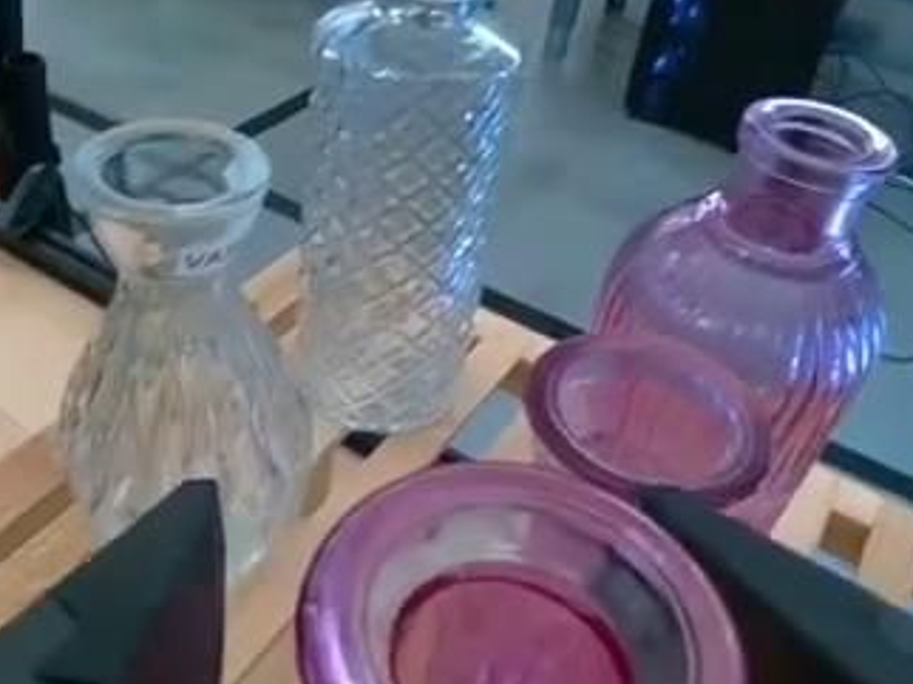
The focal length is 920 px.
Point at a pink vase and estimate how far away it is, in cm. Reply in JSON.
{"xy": [738, 276], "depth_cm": 19.0}
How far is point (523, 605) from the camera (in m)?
0.08
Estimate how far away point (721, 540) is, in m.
0.09
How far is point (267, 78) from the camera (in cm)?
273.6
